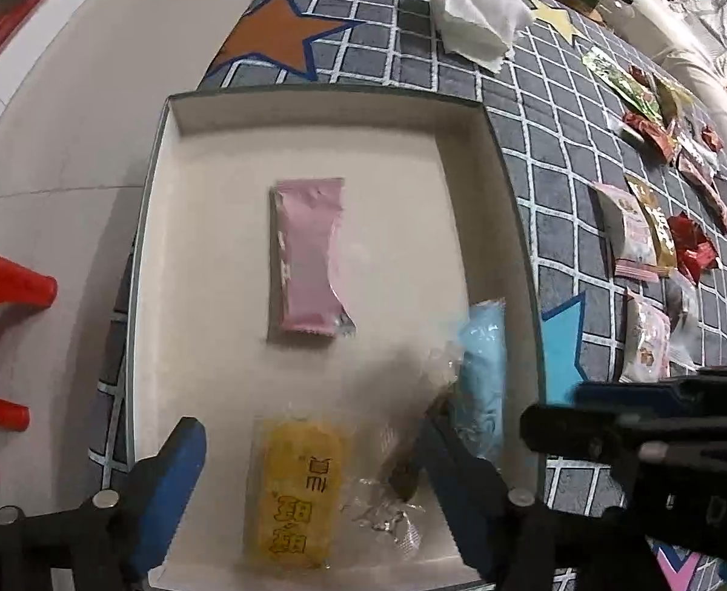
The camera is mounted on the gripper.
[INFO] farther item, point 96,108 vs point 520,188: point 96,108
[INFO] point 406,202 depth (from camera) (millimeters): 224
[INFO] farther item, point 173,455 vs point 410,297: point 410,297
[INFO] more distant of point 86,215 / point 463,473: point 86,215
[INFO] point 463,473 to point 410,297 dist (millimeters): 128
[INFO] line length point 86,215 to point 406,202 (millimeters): 686
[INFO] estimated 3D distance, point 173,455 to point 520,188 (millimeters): 260
